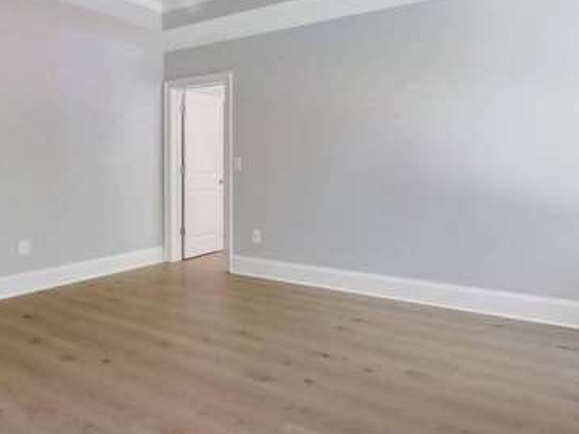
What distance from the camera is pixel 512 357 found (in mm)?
2987

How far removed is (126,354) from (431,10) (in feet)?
10.9

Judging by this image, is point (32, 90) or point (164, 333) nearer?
point (164, 333)

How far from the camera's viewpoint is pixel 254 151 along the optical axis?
15.5 ft

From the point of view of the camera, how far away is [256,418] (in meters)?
2.19

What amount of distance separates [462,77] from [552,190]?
1.02 meters

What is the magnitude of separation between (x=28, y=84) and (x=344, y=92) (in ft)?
9.06

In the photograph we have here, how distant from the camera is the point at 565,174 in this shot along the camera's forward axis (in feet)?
11.4

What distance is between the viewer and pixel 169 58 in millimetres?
5179

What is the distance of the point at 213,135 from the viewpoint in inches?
233

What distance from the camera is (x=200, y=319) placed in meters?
3.52

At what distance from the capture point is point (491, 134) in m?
3.68

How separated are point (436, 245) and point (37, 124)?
3515 mm

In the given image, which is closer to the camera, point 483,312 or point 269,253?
point 483,312

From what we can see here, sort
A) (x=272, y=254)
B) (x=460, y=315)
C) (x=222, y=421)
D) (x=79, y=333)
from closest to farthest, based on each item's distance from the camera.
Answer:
(x=222, y=421) < (x=79, y=333) < (x=460, y=315) < (x=272, y=254)

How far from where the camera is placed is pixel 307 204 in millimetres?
4488

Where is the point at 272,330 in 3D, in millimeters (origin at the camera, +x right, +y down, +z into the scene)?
(-129, 757, 3332)

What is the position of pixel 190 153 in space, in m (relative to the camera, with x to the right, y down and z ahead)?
(-1.17, -0.75, 5.52)

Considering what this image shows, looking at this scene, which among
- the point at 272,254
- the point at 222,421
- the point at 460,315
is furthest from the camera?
the point at 272,254

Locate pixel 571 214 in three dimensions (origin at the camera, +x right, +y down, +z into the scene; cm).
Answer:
(188, -3, 349)

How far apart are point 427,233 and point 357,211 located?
1.96 ft

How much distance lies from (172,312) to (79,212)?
158 cm

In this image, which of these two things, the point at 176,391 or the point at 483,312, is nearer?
the point at 176,391
